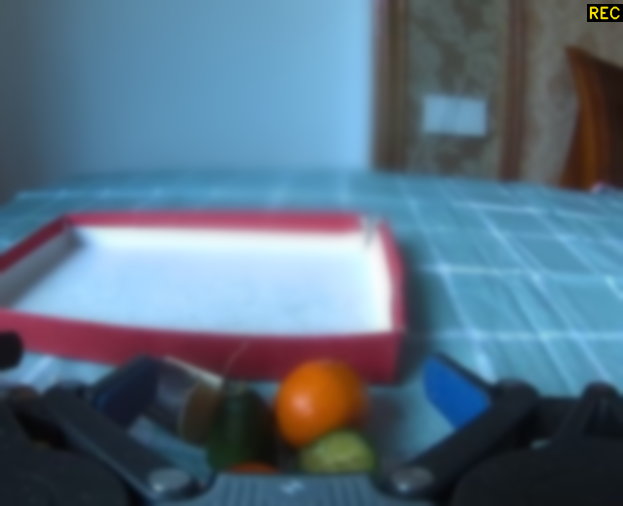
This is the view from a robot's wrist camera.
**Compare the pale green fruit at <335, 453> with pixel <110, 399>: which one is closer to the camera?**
Pixel <110, 399>

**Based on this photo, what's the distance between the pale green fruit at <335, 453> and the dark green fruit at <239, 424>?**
~4.1 cm

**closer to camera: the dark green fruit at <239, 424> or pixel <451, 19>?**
The dark green fruit at <239, 424>

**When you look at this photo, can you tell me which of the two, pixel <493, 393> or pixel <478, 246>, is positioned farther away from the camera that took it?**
Pixel <478, 246>

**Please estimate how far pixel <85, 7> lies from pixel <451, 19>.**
~85.9 cm

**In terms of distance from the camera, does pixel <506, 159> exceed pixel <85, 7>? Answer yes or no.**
Yes

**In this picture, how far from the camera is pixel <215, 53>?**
~83.4 cm

